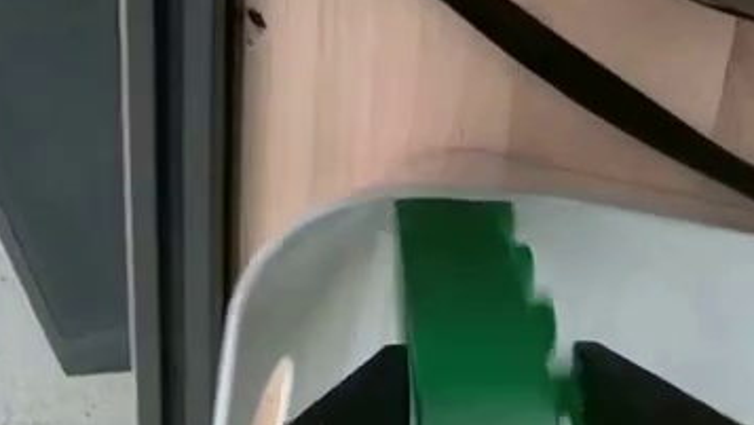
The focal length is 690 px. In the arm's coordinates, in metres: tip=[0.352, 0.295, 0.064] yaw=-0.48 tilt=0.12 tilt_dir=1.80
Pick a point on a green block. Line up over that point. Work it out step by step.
Green block: pixel (478, 377)
Going straight down, the gripper lands at: (487, 365)
Offset right in the image ≈ -0.001 m
Offset up in the image ≈ 0.008 m
Image right, in the arm's axes = (cos(yaw), sin(yaw)) = (cos(-0.48), sin(-0.48)) = (0.887, -0.462)
Image up, in the arm's axes = (-sin(yaw), cos(yaw)) = (0.462, 0.887)
Move = offset right · image right + offset up · image up = -0.001 · (0.887, -0.462) + 0.008 · (0.462, 0.887) = (0.003, 0.008) m
New position = tip + move = (0.352, 0.295) + (0.003, 0.008) = (0.355, 0.303) m
Distance to move = √(0.003² + 0.008²) = 0.009 m
Lined up already (within 0.02 m)? 0.009 < 0.02, so yes
